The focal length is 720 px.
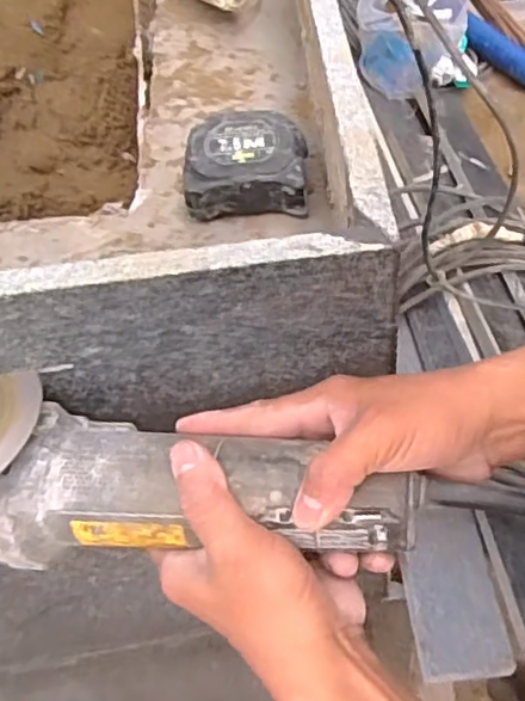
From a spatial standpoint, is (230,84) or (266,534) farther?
(230,84)

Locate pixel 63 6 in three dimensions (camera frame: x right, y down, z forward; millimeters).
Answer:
(-242, -433, 923)

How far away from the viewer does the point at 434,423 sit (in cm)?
33.3

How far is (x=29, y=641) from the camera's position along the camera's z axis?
0.734 meters

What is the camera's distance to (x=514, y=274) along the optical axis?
2.917 ft

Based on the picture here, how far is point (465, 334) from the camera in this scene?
85.8cm

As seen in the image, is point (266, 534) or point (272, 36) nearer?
point (266, 534)

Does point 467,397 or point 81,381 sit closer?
point 467,397

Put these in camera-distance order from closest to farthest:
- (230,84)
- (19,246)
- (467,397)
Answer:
1. (467,397)
2. (19,246)
3. (230,84)

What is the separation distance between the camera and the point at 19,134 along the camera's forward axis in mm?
855

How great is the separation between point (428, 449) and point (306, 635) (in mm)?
98

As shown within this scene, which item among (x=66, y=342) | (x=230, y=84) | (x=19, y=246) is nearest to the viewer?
(x=66, y=342)

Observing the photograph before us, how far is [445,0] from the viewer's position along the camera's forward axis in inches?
42.56

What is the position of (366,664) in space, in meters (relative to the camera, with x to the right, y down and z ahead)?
(0.050, 0.142, 0.339)

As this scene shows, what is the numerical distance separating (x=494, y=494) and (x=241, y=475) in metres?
0.123

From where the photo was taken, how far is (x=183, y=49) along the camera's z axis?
0.664 m

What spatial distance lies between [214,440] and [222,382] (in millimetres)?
46

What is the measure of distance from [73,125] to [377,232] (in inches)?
24.26

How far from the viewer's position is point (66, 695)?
0.849 meters

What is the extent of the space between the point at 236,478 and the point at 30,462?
9.9 cm

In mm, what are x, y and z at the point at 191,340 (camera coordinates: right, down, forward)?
(-34, -6, 388)

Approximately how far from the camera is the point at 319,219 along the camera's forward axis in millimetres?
500

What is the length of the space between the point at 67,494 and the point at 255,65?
0.428 m
